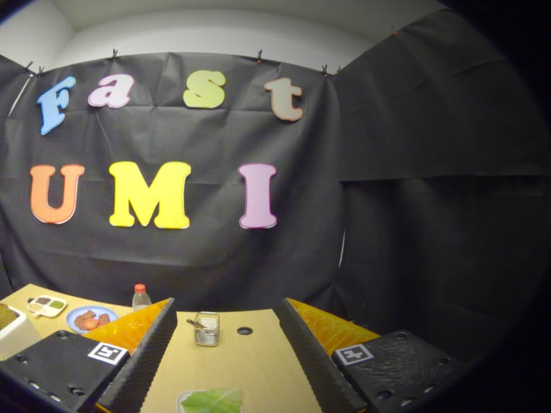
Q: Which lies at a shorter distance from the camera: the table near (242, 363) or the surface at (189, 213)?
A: the table near (242, 363)
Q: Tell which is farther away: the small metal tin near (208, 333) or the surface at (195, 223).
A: the surface at (195, 223)
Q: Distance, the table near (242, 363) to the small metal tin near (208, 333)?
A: 0.147m
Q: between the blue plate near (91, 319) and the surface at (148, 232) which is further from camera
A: the surface at (148, 232)
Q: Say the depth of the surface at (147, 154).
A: 0.761m
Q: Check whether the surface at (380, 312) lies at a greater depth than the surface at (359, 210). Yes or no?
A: no
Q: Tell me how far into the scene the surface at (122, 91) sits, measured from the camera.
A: 0.686m
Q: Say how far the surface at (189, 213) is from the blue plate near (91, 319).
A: 0.624m
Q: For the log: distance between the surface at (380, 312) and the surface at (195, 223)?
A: 0.883m
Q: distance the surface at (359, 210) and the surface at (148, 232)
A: 0.909m
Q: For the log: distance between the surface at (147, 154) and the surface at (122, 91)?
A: 0.425m
